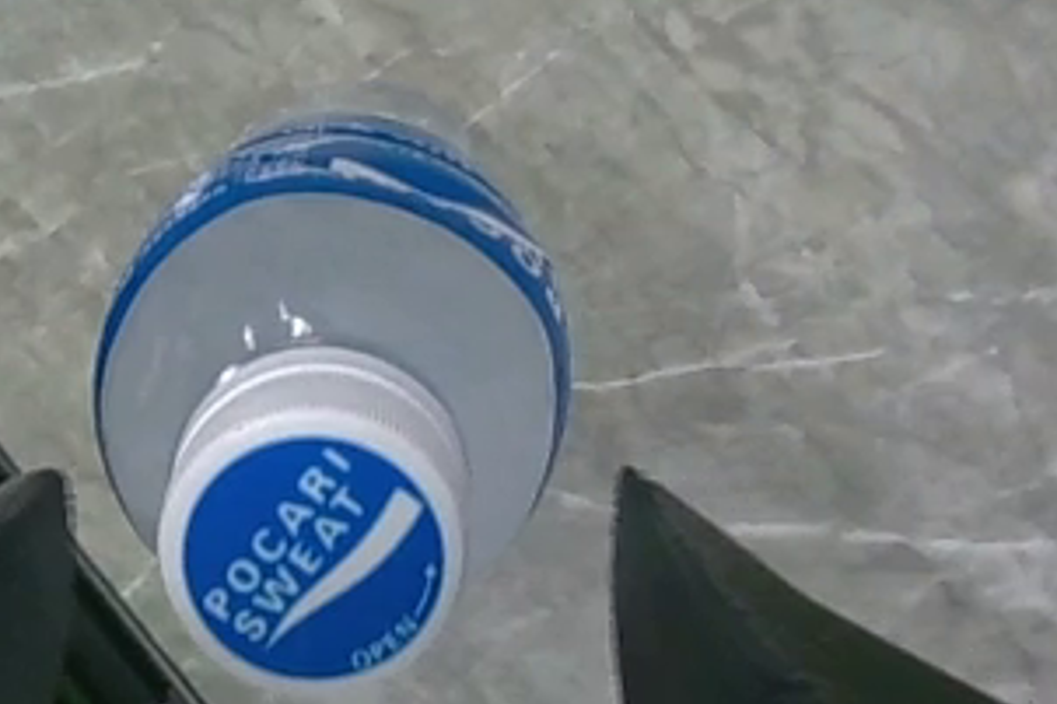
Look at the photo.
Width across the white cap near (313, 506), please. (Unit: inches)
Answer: I'd say 1.1in.
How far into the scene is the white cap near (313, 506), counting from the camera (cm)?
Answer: The white cap near (313, 506) sits about 12.8cm away.
